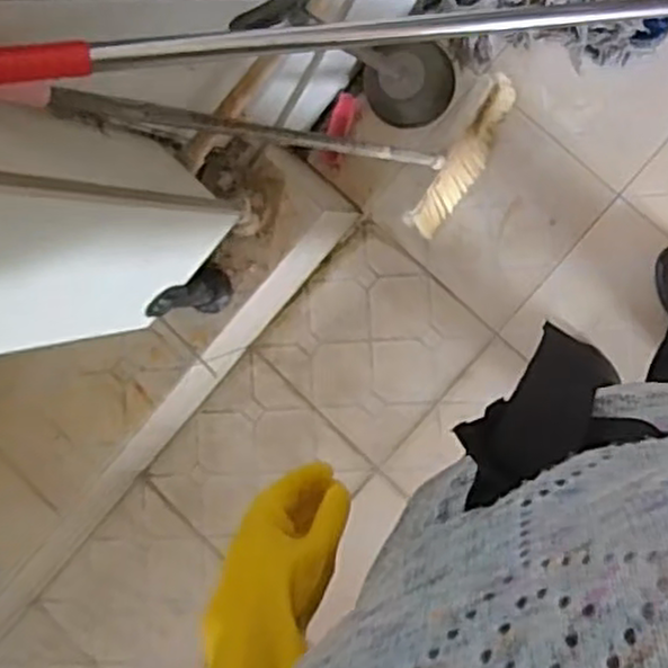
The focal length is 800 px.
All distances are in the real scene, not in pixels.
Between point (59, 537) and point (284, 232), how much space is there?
0.691 m

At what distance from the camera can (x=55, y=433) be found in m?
1.432

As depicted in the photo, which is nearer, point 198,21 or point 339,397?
point 198,21

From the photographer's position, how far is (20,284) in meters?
1.017

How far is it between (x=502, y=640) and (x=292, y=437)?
1.346 metres

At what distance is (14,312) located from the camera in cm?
103.4

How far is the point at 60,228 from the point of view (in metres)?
1.012

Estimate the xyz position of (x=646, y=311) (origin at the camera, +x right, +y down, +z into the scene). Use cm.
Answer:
(52.5, -3.8, 128.7)

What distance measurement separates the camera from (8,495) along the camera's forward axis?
1.542 metres

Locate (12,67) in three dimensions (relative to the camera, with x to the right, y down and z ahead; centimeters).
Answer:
(-26.7, -23.0, 69.9)

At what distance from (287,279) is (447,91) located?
449 millimetres

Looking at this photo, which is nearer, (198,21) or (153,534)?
(198,21)

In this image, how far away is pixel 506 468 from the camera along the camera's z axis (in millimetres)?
323

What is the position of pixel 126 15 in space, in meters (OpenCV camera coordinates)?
(-0.230, -0.362, 0.901)

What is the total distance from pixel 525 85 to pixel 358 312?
1.661 feet

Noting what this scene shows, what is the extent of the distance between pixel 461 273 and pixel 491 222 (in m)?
0.109

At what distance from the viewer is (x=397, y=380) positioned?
1478mm

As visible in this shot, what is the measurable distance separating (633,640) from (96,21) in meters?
0.865

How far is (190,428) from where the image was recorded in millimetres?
1641

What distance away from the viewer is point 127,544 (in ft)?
5.754

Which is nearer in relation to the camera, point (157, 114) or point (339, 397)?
point (157, 114)

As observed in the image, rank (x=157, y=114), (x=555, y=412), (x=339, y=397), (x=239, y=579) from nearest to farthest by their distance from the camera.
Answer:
(x=555, y=412)
(x=239, y=579)
(x=157, y=114)
(x=339, y=397)

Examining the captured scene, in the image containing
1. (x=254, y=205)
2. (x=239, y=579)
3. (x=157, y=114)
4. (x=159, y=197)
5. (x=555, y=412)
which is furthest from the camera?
(x=254, y=205)
